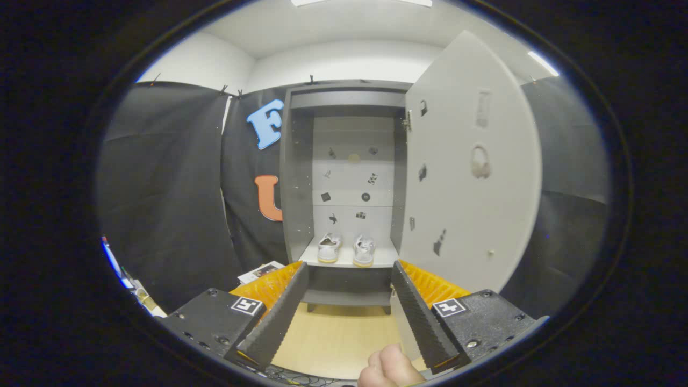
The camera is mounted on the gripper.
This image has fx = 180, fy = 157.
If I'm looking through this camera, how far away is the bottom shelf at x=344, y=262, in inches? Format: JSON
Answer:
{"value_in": 21.2}
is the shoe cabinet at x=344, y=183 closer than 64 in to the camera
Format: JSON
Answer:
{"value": true}
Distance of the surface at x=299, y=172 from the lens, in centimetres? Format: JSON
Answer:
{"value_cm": 61.7}
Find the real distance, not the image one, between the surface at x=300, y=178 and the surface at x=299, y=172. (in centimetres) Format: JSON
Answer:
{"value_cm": 2.9}
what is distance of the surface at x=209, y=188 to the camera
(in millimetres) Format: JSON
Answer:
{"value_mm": 819}
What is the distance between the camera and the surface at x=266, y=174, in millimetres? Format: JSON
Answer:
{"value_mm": 938}
